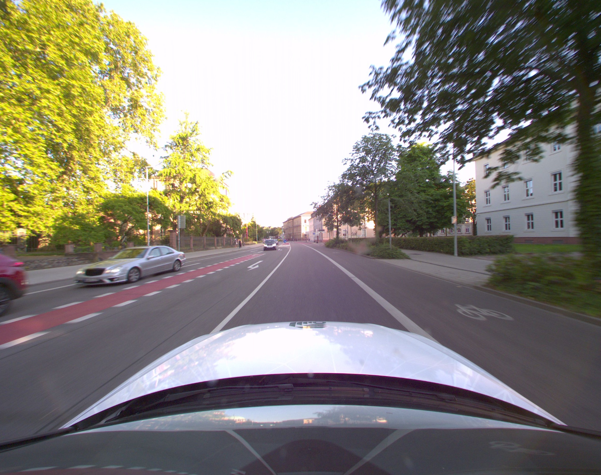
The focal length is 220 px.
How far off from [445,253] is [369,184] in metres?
8.10

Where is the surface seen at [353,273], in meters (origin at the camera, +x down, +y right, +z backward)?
(1.58, 2.10, -9.61)

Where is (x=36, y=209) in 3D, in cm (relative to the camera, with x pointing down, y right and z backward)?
(-288, -2905, -2433)

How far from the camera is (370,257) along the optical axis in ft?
54.9

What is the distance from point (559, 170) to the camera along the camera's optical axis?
2391 centimetres

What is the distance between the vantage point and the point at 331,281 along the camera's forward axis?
25.5 ft

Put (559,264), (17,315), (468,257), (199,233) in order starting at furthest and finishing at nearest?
(199,233) → (468,257) → (559,264) → (17,315)

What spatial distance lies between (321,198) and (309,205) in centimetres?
308

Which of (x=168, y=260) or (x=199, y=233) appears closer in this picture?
(x=168, y=260)

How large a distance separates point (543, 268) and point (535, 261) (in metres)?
0.23

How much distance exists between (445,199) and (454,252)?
11.8 metres

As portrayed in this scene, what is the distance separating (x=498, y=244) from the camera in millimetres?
15903

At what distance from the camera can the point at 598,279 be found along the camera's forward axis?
4470 mm

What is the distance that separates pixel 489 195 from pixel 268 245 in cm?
3316

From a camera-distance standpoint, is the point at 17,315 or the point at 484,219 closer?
the point at 17,315

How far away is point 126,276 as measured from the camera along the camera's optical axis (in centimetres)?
839

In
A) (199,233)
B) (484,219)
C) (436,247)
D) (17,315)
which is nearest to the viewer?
(17,315)

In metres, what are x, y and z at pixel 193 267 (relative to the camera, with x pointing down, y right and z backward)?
(1.86, -6.62, -13.42)

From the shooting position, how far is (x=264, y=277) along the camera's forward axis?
8.92 meters

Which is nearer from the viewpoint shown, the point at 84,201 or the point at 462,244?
the point at 462,244

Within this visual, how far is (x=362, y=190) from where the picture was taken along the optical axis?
1936 centimetres

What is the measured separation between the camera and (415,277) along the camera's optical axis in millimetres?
8568

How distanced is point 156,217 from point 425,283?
91.2 ft
